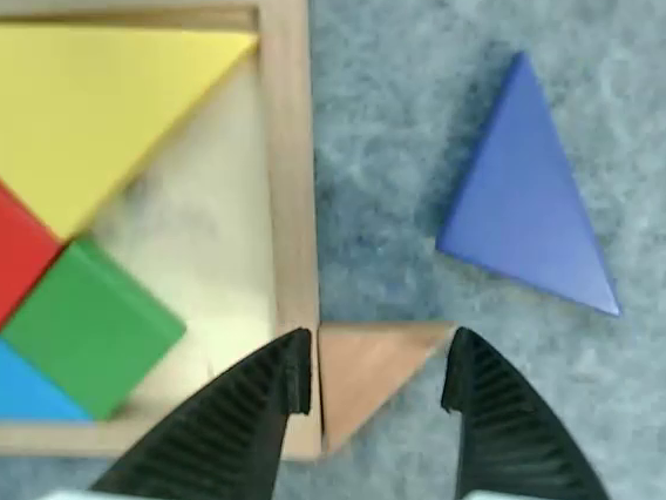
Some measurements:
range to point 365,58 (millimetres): 124
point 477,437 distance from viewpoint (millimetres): 89
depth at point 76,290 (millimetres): 134
